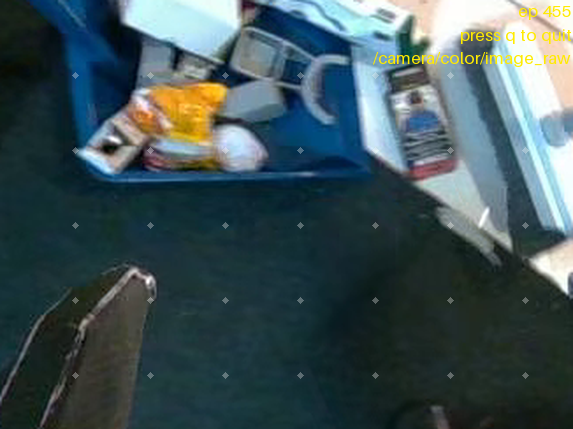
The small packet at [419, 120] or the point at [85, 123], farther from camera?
small packet at [419, 120]

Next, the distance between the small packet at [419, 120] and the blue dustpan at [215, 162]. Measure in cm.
21.4

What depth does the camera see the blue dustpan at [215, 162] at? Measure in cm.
70.5

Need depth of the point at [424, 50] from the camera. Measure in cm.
75.3

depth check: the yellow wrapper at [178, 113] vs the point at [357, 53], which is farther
point at [357, 53]

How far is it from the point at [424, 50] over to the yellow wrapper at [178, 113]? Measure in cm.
27.7

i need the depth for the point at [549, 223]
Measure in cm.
73.8

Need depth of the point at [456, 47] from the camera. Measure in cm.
77.5

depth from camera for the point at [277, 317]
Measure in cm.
72.3

